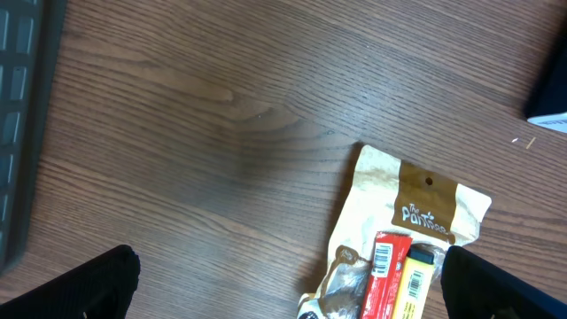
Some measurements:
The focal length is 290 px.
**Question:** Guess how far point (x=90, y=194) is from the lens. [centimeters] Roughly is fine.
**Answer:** 29

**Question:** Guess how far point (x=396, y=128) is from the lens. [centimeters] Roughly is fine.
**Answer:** 28

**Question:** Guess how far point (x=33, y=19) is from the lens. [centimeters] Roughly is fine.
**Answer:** 22

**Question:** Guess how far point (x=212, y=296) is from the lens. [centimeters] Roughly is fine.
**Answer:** 32

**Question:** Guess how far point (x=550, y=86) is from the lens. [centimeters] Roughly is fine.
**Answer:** 25

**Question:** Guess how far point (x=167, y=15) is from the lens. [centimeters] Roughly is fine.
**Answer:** 26

